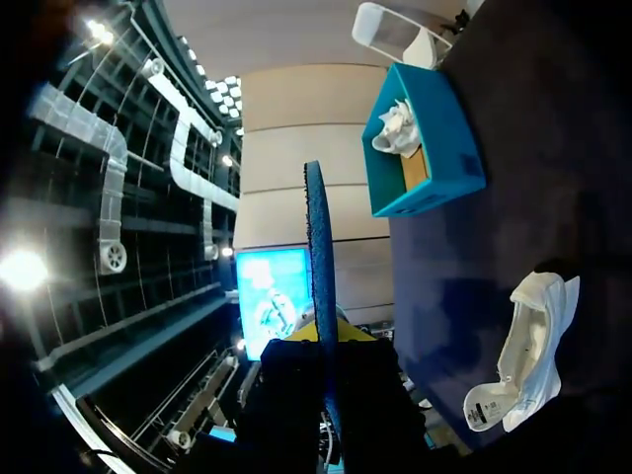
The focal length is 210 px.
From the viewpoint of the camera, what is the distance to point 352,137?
7.281ft

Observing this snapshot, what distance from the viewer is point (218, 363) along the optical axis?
453.4cm

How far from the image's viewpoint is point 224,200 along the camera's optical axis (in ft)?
17.099

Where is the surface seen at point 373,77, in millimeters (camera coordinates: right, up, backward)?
(513, 1954, -1847)

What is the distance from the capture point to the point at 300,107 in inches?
78.93

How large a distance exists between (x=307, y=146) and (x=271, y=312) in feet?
5.852

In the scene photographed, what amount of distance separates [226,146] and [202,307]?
14.753ft

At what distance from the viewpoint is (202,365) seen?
400.9cm

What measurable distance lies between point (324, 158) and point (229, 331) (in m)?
5.759

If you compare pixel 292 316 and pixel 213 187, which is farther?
pixel 213 187

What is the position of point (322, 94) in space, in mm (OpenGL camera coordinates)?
(-90, 1696, -1937)

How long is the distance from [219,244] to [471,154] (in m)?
6.323

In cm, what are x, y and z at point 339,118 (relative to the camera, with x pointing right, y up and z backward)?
(10.6, 147.0, -215.8)

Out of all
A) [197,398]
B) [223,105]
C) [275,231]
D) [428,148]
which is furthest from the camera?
[223,105]

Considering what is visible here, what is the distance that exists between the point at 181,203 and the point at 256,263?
4.020m

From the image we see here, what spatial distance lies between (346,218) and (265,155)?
3.814ft

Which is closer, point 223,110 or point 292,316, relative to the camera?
point 292,316

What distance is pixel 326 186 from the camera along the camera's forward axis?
2182 millimetres

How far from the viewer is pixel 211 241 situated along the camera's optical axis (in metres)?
4.978

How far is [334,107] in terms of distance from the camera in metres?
2.053

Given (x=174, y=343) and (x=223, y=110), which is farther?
(x=223, y=110)

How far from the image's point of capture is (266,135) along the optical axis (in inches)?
83.45

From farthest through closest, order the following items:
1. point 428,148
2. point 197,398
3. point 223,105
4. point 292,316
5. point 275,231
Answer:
point 223,105 > point 197,398 > point 275,231 > point 292,316 > point 428,148
